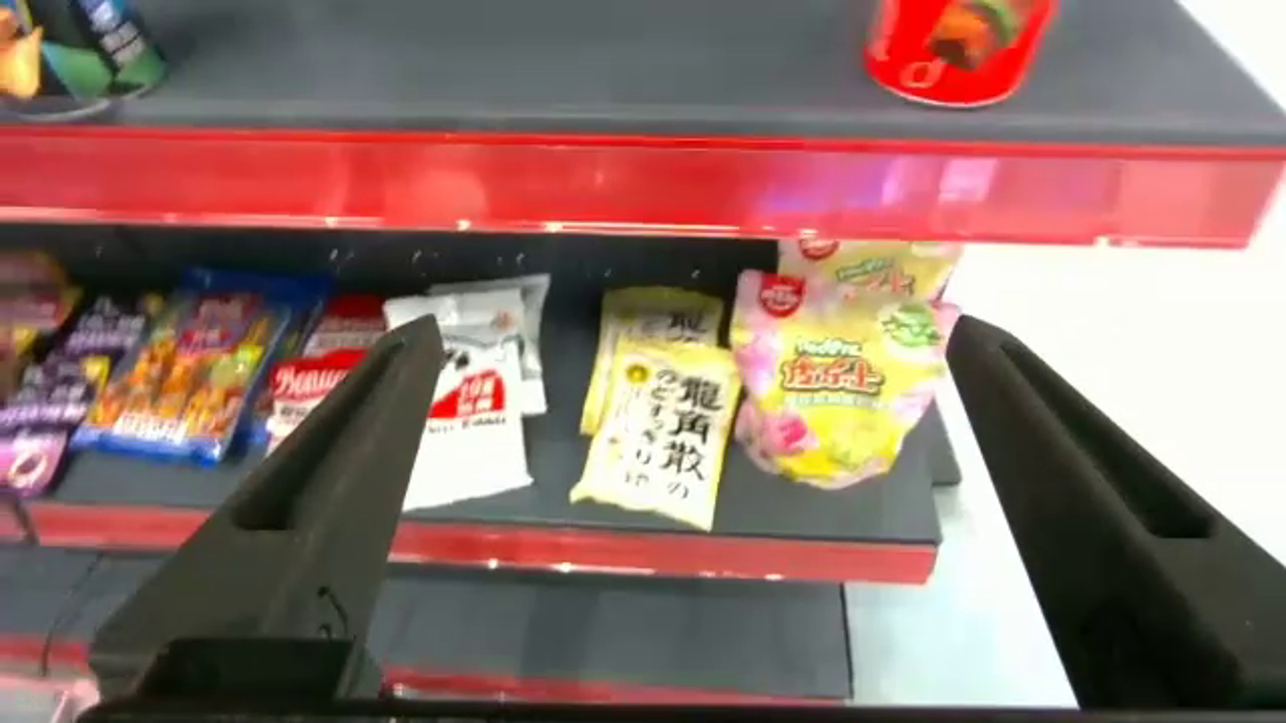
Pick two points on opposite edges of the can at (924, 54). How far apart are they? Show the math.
Real size ≈ 6.4 cm
Opposite edges: (865, 54), (1035, 54)
Size in the image = 1035 - 865 = 170 px
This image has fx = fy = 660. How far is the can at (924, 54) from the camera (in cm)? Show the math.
Distance from the camera = focal length · real size / size in the image = 660 · 6.4 / 170 = 24.8 cm
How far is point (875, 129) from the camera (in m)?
0.258
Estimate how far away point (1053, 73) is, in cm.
28.1
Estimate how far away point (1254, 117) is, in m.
0.264
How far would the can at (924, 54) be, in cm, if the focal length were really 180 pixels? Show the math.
Distance from the camera = focal length · real size / size in the image = 180 · 6.4 / 170 = 6.8 cm
